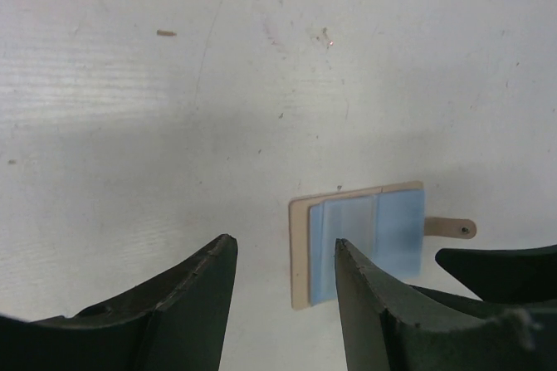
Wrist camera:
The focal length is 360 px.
Give the along-axis distance from the fingertip plane to the small tan strap. Reply in plain English.
To be level with the small tan strap, the gripper must still advance 14.6 cm.
My fingers vs the small tan strap: how far apart, left to right? Reply in plain English.
The arm's lateral step to align the jaws with the small tan strap is 16.0 cm to the right.
